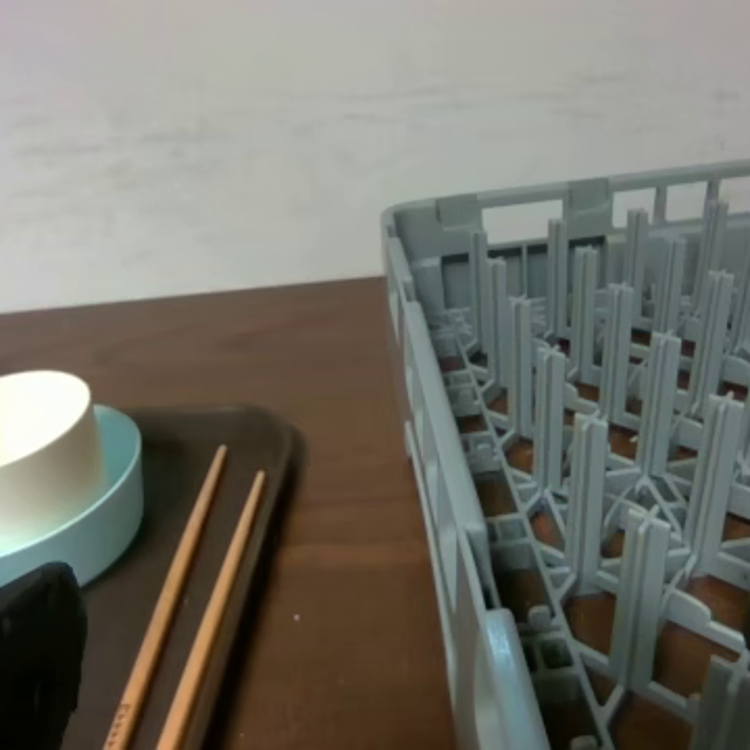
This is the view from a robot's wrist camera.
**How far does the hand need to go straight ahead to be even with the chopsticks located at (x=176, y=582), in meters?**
0.178 meters.

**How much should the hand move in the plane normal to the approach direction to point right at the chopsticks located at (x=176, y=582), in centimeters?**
11.0 centimeters left, then 15.3 centimeters down.

